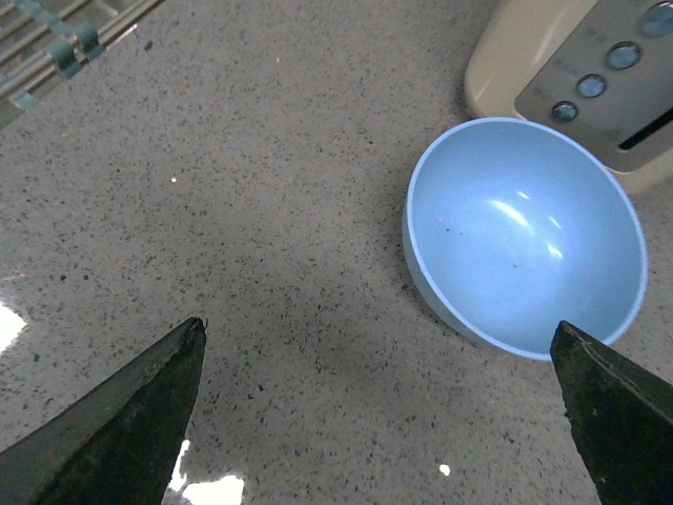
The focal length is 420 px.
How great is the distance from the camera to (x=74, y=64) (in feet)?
0.952

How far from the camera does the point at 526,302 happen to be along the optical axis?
254 millimetres

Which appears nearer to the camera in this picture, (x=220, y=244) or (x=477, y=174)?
(x=220, y=244)

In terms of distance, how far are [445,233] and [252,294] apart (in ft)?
0.407

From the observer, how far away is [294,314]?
23.3 cm

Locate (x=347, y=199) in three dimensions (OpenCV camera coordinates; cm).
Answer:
(0.7, -3.7, 26.4)

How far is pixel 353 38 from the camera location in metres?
0.314

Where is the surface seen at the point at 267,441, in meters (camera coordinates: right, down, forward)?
(-0.034, 0.091, 0.208)

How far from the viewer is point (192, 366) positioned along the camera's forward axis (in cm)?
9.3

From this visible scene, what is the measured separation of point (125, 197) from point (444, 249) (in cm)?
19.1

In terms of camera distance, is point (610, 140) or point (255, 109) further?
point (255, 109)

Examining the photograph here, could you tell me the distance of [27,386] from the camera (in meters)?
0.198

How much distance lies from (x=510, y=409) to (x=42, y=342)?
249 millimetres

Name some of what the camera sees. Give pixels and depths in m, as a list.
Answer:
- counter [264,210]: 0.252 m

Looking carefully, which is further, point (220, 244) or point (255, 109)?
point (255, 109)

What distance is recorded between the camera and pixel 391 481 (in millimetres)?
212

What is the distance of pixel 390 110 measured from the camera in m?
0.295

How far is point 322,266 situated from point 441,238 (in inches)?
3.03
